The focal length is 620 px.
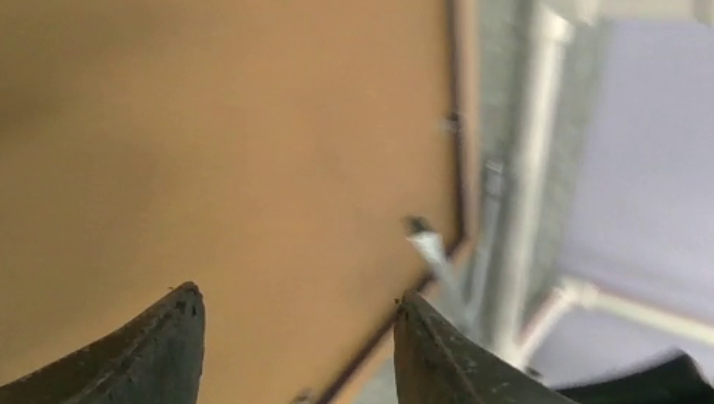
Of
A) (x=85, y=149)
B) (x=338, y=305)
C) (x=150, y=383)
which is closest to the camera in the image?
(x=150, y=383)

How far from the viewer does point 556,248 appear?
75.6 centimetres

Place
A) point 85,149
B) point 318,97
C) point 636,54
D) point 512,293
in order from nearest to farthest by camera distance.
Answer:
1. point 85,149
2. point 318,97
3. point 512,293
4. point 636,54

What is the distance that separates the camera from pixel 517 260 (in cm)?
57.5

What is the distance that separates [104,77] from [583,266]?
704 mm

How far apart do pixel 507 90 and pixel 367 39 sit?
0.22 m

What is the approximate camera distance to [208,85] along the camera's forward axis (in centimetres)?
24.1

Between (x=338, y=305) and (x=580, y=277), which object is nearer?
(x=338, y=305)

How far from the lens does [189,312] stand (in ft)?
0.42

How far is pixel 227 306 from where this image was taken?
28.1 centimetres

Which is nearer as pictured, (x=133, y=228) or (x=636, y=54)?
(x=133, y=228)

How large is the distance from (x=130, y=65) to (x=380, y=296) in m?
0.24

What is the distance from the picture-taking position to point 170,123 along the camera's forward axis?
23.2cm

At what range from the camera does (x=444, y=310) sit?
491 millimetres

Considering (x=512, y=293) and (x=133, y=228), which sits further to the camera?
(x=512, y=293)

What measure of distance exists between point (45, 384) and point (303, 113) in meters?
0.22

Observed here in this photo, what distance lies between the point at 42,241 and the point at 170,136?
60mm

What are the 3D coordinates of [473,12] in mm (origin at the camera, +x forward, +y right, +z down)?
(411, 75, -122)

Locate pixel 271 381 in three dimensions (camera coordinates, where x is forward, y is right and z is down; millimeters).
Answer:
(326, -46, 96)

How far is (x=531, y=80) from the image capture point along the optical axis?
0.51 metres

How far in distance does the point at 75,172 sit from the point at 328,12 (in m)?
0.14

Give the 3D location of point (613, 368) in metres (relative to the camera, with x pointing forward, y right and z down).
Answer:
(0.801, 0.327, 0.213)

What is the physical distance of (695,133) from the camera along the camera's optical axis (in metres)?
0.70
